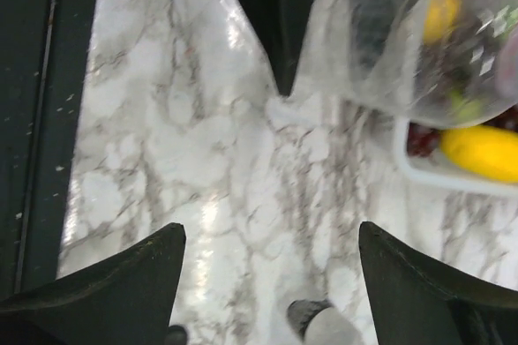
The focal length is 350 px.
Suppose the robot is aiming for the small black cap at (175,338) but is positioned above the yellow lemon by mistake. To fix this, should it move right or left? -> left
Looking through the wrist camera, on which side of the gripper would you find the yellow lemon: right or left? -> right
To tap the small black cap at (175,338) on the edge farthest from the gripper, which edge should the gripper aim for, left or right as seen by the camera? -> left
